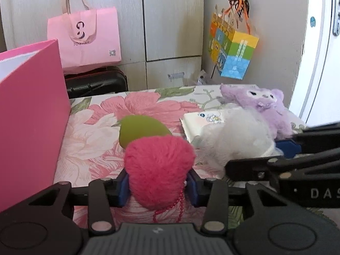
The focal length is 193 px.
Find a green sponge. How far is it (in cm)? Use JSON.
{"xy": [141, 129], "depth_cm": 17.3}
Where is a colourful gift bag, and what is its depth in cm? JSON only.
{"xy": [233, 46], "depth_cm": 61.6}
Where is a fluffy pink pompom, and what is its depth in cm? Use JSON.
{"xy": [158, 166], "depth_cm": 12.9}
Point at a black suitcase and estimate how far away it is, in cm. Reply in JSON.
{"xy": [98, 81], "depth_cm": 73.2}
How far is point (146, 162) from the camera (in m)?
0.131
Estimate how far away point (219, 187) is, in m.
0.092
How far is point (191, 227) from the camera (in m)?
0.059
